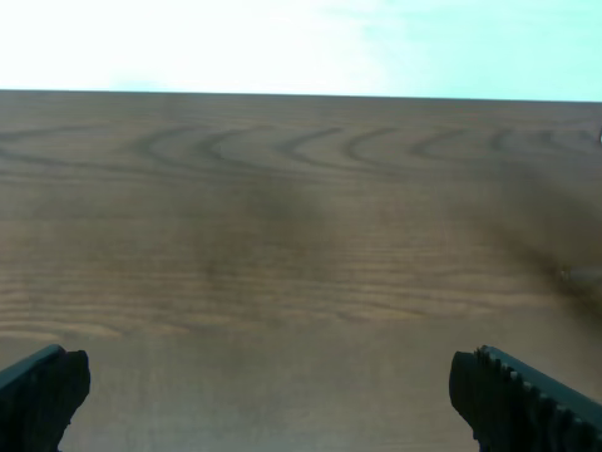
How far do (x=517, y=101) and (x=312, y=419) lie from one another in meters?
0.611

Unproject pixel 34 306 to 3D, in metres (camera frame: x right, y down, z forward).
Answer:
(-0.289, 0.088, 0.420)

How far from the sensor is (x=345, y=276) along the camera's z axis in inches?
19.82

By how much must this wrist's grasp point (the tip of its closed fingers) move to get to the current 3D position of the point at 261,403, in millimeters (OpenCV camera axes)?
(-34, 151, 326)

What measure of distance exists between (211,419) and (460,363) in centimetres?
37.1

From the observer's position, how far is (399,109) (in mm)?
651

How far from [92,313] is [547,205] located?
2.054ft

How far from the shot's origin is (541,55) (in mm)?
627

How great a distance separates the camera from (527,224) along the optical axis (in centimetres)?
59.1

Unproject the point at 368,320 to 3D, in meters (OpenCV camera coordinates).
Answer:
(0.078, 0.111, 0.484)

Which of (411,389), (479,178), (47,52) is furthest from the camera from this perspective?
(479,178)

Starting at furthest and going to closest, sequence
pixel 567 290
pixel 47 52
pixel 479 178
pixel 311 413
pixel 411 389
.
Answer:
pixel 479 178 → pixel 567 290 → pixel 47 52 → pixel 411 389 → pixel 311 413

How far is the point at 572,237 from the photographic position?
1.952 feet

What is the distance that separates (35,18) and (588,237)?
0.779 metres

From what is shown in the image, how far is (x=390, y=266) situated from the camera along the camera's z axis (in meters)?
0.522

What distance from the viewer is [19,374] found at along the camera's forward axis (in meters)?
0.071

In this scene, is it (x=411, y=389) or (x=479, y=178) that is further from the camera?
(x=479, y=178)

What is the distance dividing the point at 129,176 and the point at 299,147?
234 mm

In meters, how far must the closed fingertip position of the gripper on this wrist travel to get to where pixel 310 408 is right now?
0.369

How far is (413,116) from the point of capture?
64.9 centimetres

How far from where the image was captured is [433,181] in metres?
0.597

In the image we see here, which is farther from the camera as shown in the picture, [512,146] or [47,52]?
[512,146]

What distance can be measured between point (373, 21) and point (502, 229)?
328 mm

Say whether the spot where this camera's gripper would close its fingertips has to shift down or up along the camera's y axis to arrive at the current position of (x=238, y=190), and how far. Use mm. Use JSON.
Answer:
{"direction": "up", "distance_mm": 81}

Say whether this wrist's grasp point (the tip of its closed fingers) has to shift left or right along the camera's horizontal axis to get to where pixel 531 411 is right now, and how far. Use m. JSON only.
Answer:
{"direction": "right", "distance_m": 0.047}

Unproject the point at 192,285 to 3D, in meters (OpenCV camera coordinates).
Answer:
(-0.126, 0.069, 0.463)

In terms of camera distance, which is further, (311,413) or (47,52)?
(47,52)
